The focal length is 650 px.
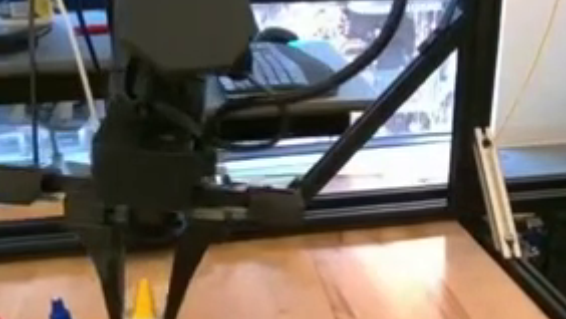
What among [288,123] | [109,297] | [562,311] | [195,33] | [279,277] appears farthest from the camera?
[288,123]

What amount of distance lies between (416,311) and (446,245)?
15.2cm

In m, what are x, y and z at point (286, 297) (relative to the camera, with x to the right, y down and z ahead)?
(0.003, 0.134, 0.618)

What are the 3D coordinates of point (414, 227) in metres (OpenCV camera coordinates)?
(0.159, 0.082, 0.769)

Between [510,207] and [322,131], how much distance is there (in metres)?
0.398

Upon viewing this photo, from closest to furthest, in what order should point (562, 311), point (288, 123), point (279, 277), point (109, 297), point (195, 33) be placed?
1. point (195, 33)
2. point (109, 297)
3. point (562, 311)
4. point (279, 277)
5. point (288, 123)

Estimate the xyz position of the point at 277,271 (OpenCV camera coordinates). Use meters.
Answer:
(-0.005, 0.117, 0.668)

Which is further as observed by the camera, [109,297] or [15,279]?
[15,279]

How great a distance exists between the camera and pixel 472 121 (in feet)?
2.451

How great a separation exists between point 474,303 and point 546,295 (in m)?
0.073

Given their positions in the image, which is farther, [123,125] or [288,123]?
[288,123]

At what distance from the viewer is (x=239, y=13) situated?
0.345 meters

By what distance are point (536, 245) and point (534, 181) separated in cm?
8.8

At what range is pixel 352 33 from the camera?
11.541ft

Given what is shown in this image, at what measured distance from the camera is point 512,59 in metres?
3.202

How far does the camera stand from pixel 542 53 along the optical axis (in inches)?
126.64

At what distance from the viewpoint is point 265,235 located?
74.8cm

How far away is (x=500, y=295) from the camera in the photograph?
611mm

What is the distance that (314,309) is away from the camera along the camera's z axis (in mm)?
596

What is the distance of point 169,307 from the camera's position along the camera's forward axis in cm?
40.4

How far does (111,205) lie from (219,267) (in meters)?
0.333

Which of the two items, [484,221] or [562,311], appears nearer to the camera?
[562,311]

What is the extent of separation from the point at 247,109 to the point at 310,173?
1.053 ft
